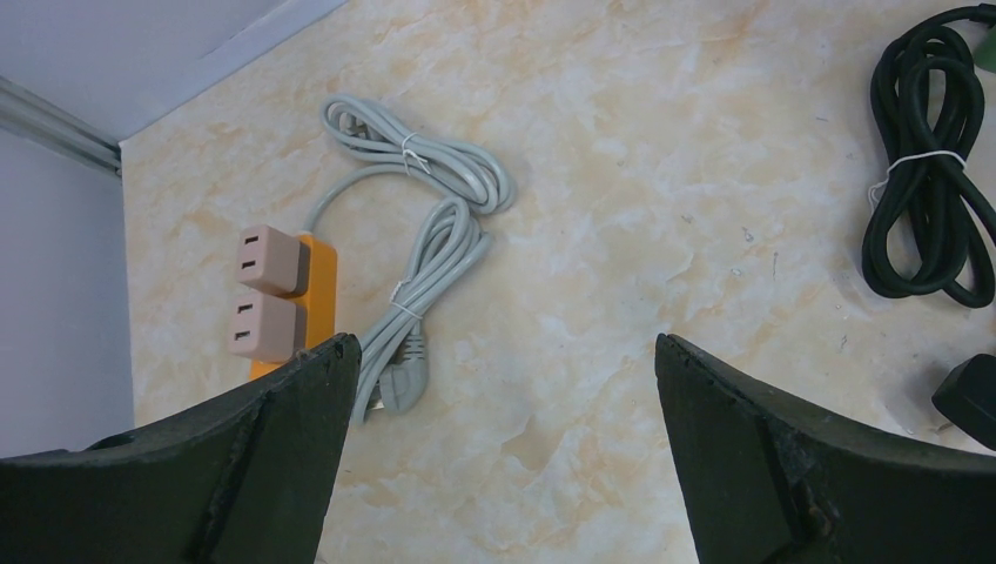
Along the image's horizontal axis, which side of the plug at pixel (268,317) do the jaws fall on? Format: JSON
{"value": "right"}
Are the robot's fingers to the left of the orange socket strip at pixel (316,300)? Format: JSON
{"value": false}
